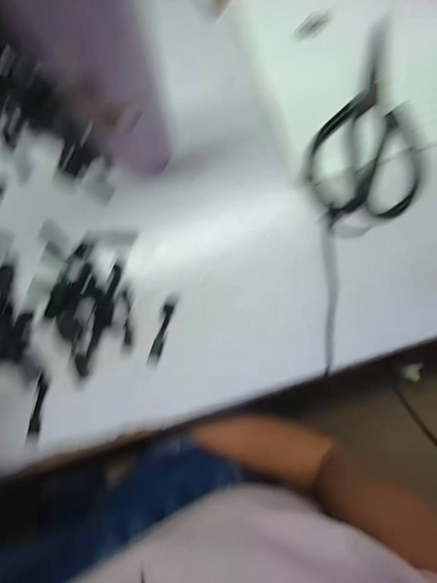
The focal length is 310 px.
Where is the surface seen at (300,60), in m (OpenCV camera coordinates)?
(0.077, -0.215, 0.289)

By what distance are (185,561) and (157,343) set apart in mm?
151

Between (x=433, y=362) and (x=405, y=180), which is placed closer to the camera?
(x=405, y=180)

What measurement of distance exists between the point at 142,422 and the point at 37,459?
0.299 feet

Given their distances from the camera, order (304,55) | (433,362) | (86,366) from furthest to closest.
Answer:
1. (433,362)
2. (304,55)
3. (86,366)

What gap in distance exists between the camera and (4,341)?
0.852 feet

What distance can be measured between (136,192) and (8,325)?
0.514ft

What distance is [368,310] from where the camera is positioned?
13.44 inches

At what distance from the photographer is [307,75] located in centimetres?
28.8

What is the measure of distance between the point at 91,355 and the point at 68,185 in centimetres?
15.2

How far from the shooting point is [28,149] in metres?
0.278

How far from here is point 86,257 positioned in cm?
26.7

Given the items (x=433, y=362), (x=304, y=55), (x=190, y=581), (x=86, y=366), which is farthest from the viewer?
(x=433, y=362)

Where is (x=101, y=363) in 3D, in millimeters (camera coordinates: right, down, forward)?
(-100, 62, 265)

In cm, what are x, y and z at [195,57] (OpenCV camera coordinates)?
(-2.1, -21.3, 28.2)

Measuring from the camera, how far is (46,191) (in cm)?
27.5

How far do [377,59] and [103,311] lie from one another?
332 mm

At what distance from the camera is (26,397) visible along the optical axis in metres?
0.258

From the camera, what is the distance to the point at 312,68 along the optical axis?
0.289m

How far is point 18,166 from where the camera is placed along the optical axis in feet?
0.907

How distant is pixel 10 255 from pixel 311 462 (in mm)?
370

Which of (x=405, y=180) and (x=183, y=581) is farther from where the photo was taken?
(x=405, y=180)
